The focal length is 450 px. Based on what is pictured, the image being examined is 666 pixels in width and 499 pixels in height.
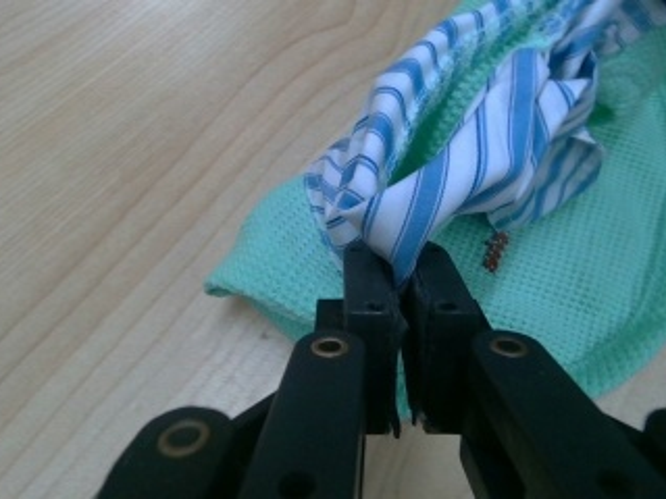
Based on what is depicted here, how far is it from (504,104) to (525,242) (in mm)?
70

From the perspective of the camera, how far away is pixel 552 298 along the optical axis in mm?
142

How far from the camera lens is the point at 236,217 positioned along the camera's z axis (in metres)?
0.16

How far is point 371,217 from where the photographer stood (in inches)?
3.49

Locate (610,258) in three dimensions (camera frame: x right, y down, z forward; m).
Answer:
(0.094, 0.003, 0.150)

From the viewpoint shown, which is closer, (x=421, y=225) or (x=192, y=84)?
(x=421, y=225)

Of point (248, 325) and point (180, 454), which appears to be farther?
point (248, 325)

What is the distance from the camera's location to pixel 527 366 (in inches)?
2.54

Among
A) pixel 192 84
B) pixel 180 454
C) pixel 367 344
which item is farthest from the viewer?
pixel 192 84

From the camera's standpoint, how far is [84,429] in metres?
0.13

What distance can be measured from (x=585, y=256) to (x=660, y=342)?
0.04m

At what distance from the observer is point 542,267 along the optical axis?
0.15m

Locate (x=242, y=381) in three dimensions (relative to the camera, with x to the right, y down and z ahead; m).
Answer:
(-0.028, 0.041, 0.140)

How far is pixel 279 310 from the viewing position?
122mm

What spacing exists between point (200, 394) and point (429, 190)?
3.81 inches

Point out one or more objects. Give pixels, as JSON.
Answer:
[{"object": "green mesh", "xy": [621, 260]}]

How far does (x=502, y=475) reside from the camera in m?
0.06

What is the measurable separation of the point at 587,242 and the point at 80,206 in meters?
0.18
